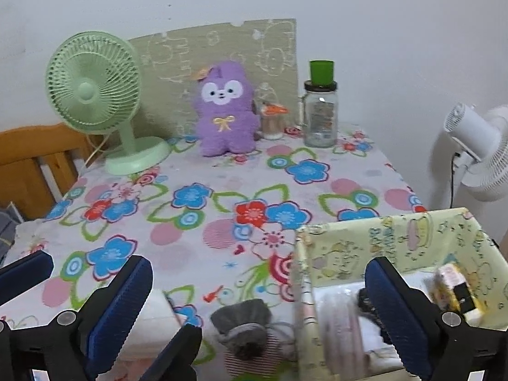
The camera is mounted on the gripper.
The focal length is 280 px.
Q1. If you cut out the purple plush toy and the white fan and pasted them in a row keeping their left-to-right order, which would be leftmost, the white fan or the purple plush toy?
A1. The purple plush toy

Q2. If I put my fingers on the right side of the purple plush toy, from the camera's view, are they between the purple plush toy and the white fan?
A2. Yes

